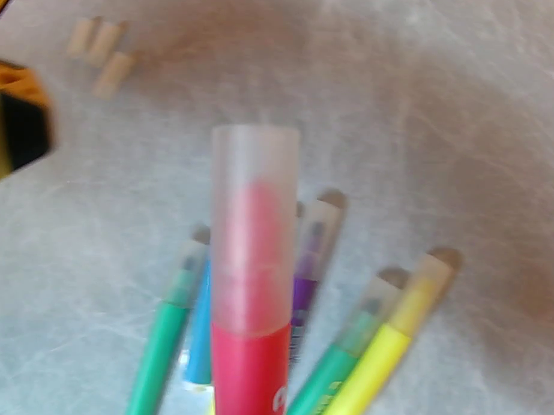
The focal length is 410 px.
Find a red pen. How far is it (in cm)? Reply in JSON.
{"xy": [255, 158], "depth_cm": 6.5}
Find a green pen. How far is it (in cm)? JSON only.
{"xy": [380, 296], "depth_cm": 17.8}
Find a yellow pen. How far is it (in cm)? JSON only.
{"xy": [428, 283], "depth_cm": 16.8}
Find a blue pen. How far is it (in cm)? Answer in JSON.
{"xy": [199, 358], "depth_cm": 20.1}
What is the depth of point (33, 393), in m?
0.268
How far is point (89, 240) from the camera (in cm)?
25.5
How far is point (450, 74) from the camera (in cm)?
17.2
